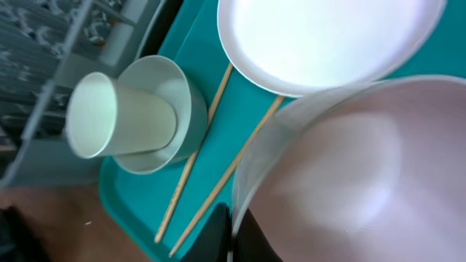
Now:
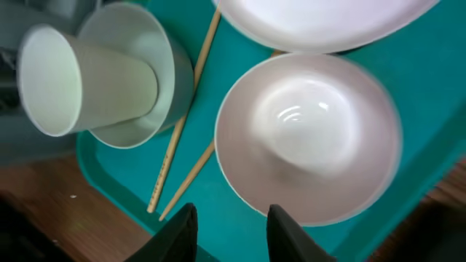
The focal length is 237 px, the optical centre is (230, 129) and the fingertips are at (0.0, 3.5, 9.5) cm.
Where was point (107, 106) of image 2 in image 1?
[132, 135]
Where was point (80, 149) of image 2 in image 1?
[102, 177]
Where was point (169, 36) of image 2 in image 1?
[189, 81]
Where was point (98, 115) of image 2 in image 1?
[125, 142]
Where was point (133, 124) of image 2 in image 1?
[151, 155]
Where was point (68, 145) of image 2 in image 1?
[90, 173]
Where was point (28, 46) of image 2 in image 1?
[81, 86]
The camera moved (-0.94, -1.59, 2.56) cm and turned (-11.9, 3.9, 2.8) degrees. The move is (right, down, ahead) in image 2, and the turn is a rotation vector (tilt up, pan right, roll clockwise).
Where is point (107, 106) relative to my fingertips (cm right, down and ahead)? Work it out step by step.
Same point in image 1: (132, 135)
Lens distortion: small
With the camera's turn undone = (132, 135) rotated by (11.9, -3.9, -2.8) degrees = (110, 90)
Parallax in y = 90 - 106 = -16 px
Pixels from centre = 90 - 129 = -39 px
Depth = (focal length * move down - pixels from centre * move ahead) / parallax = (237 * (-1.59) - (-39) * 2.56) / (-16) = (-376.83 - (-99.84)) / (-16) = -276.99 / (-16) = 17.3 cm
Right of the camera = (x - centre x) * depth / focal length = (107 - 230) * 17.3 / 237 = -9.0 cm
Down from the camera = (y - centre y) * depth / focal length = (106 - 129) * 17.3 / 237 = -1.7 cm
Offset = (right, down, depth) - fingertips = (-9.0, -1.7, 17.3) - (0.0, 3.5, 9.5) = (-9.0, -5.2, 7.8) cm
Between the fingers? no
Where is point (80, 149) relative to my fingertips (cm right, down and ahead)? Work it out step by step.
Same point in image 1: (102, 177)
Lens distortion: small
With the camera's turn undone = (102, 177) rotated by (11.9, -3.9, -2.8) degrees = (85, 135)
Parallax in y = 135 - 149 = -14 px
Pixels from centre = 135 - 129 = 6 px
Depth = (focal length * move down - pixels from centre * move ahead) / parallax = (237 * (-1.59) - 6 * 2.56) / (-14) = (-376.83 - 15.36) / (-14) = -392.19 / (-14) = 28.0 cm
Right of the camera ≈ -17.9 cm
Down from the camera ≈ 2.3 cm
Offset = (right, down, depth) - fingertips = (-17.9, 2.3, 28.0) - (0.0, 3.5, 9.5) = (-17.9, -1.2, 18.5) cm
Between the fingers? no
